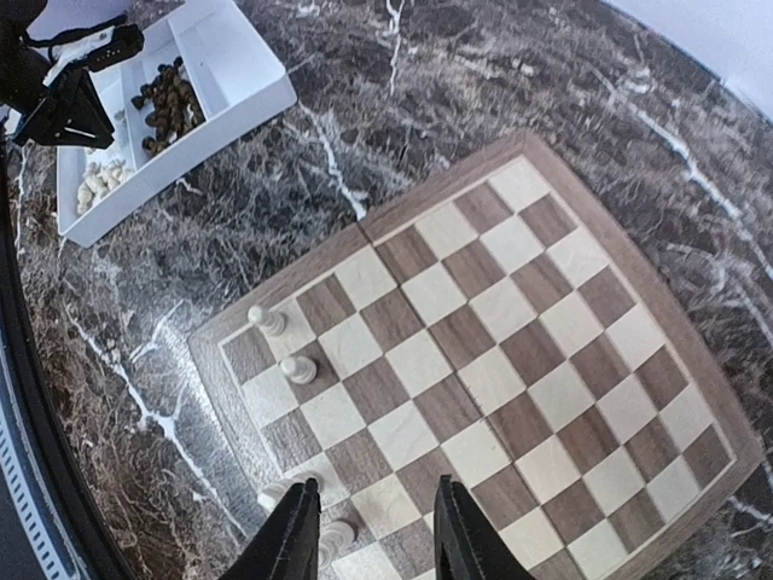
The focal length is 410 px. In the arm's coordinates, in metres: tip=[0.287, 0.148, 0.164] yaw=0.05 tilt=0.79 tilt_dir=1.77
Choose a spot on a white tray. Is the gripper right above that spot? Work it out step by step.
White tray: at (239, 81)
Going straight down, the gripper lands at: (414, 460)
Gap right in the image ~ -0.164 m
Gap up in the image ~ 0.344 m
Image right, in the arm's axes = (cos(yaw), sin(yaw)) = (cos(0.05), sin(0.05)) = (0.999, 0.050)
Image up, in the arm's axes = (-sin(yaw), cos(yaw)) = (-0.050, 0.999)
Move = gap right * image right + gap up * image up = -0.164 * (0.999, 0.050) + 0.344 * (-0.050, 0.999) = (-0.181, 0.335) m
Goal = tip + move = (0.287, 0.148) + (-0.181, 0.335) = (0.106, 0.483) m
Length of the move = sqrt((-0.181)**2 + 0.335**2) = 0.381 m
Lined up (within 0.02 m)? 0.381 >= 0.02, so no
